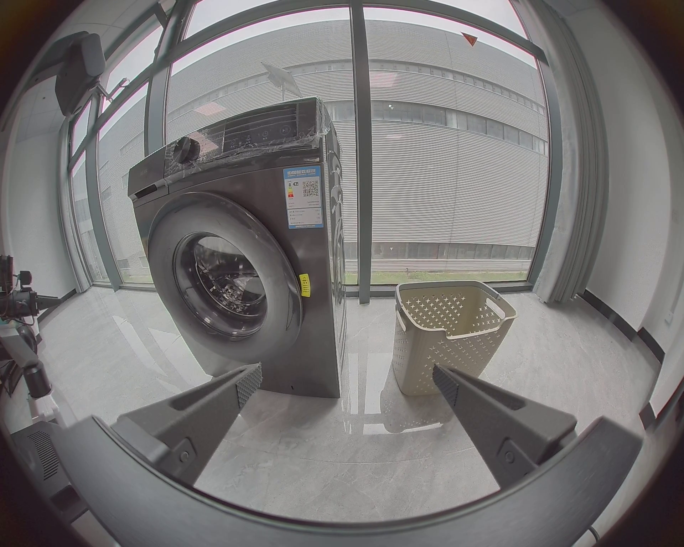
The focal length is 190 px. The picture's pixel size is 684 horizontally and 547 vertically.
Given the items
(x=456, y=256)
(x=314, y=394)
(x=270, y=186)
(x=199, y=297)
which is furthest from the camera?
(x=456, y=256)

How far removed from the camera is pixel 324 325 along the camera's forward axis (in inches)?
16.76

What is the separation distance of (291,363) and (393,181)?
3.268 ft

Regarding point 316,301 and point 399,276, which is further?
point 399,276

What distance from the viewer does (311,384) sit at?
21.36 inches

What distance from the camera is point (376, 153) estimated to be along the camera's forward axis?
0.88m

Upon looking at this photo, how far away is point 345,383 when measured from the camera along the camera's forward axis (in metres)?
0.65

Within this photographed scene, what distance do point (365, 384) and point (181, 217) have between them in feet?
2.58

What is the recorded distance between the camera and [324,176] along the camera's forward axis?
0.965 ft

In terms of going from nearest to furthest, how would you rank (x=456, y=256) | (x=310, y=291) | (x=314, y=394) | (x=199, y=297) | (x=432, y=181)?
1. (x=310, y=291)
2. (x=199, y=297)
3. (x=314, y=394)
4. (x=432, y=181)
5. (x=456, y=256)

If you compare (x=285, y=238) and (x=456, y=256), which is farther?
(x=456, y=256)

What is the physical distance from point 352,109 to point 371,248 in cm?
80.6

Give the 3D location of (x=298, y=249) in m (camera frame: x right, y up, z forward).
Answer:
(-0.085, 0.046, 0.351)

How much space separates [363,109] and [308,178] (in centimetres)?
75.7

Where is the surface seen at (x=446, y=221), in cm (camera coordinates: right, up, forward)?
(64.6, 32.2, 103.0)

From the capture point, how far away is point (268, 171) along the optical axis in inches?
11.37

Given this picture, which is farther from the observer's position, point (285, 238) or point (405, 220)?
point (405, 220)

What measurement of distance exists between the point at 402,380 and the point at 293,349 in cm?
39.2

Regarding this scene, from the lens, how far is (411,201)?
0.99 metres

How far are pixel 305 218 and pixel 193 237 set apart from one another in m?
0.30

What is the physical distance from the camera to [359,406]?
0.56m

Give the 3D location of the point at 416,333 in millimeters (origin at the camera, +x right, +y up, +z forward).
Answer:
(192, -155, 445)

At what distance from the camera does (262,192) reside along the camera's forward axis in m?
0.31
